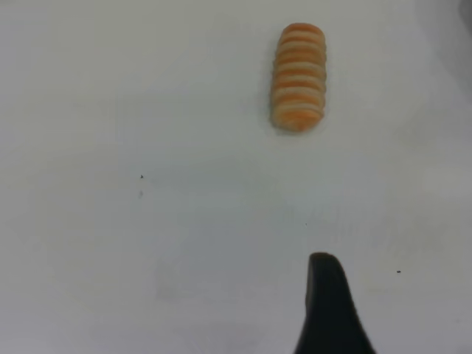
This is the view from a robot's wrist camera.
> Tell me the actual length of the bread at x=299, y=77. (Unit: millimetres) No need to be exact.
I make the bread at x=299, y=77 about 139 mm.
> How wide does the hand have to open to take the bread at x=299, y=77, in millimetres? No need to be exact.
Best guess: 65 mm.
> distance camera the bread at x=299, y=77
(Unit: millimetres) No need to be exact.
It's about 530 mm away.
